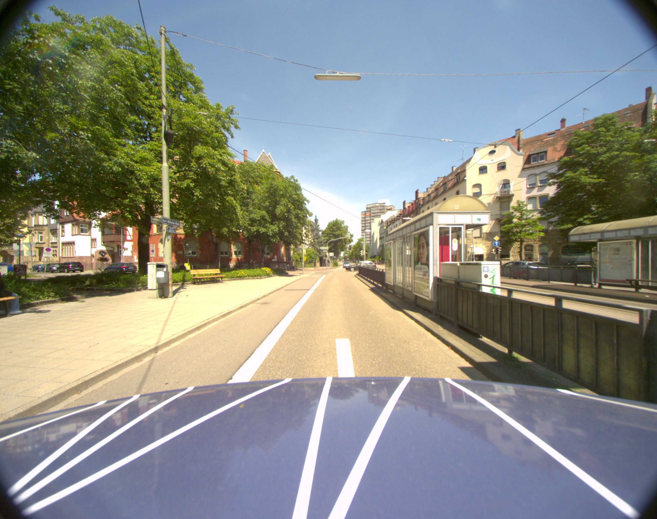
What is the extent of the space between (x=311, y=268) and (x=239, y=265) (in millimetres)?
12239

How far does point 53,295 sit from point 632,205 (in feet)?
99.8

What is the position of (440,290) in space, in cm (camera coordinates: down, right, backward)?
(65, 253, -529)

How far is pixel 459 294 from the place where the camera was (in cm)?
462

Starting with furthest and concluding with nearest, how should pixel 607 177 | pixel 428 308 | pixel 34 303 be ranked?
pixel 607 177
pixel 34 303
pixel 428 308

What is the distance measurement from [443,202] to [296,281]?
41497 millimetres

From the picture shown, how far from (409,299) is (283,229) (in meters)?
16.0

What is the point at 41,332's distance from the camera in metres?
4.95

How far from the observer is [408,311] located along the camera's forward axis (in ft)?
23.1

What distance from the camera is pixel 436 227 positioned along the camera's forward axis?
563 centimetres

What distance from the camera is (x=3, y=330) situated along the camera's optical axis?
16.4 feet

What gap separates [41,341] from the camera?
174 inches

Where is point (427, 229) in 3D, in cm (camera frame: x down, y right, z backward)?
(-84, 251, -596)

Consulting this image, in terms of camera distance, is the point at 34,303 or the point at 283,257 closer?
the point at 34,303

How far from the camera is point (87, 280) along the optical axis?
1176 centimetres

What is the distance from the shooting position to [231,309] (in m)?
7.76

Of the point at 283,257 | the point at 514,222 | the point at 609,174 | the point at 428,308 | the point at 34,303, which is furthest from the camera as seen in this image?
the point at 283,257

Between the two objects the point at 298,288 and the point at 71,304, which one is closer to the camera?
the point at 71,304

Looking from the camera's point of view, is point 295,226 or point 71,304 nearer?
point 71,304

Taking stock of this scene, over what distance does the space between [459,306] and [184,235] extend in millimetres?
35027

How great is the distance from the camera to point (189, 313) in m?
7.02

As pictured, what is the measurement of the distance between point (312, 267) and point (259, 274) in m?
23.7

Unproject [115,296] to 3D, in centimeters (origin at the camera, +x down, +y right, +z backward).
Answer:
(141, -875, -941)
